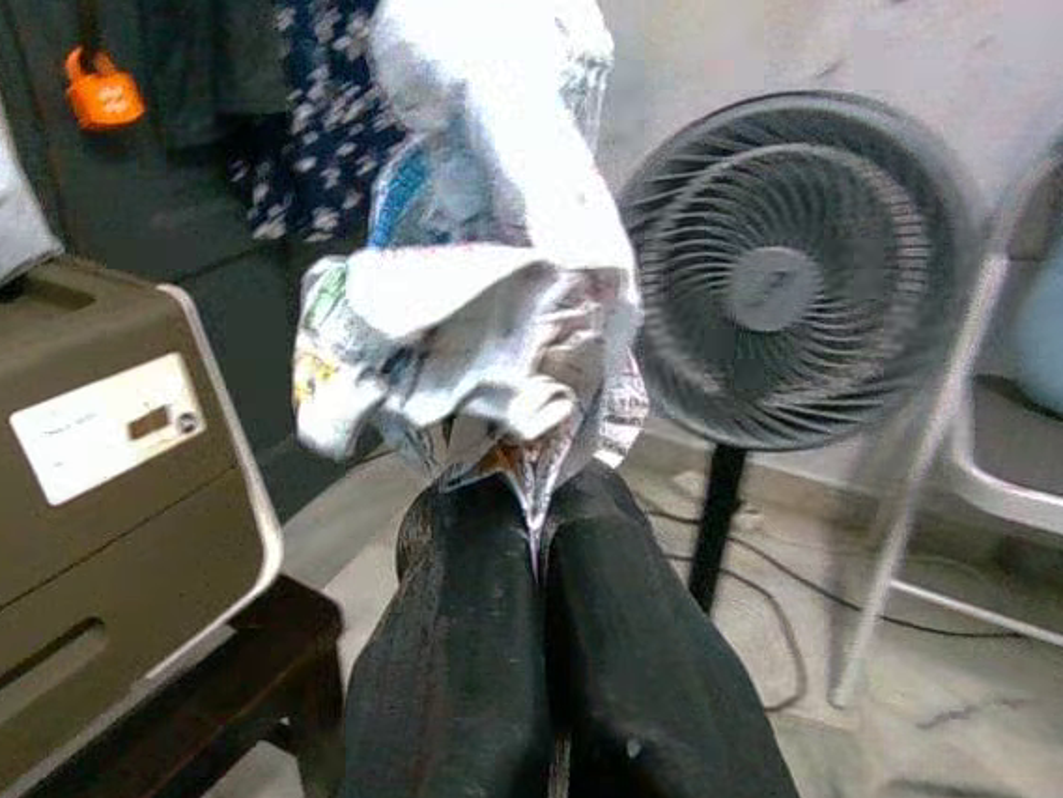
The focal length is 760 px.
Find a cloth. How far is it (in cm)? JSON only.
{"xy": [475, 331], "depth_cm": 7.3}
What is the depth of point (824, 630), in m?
1.11
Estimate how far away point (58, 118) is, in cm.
80.7
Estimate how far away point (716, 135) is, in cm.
52.6
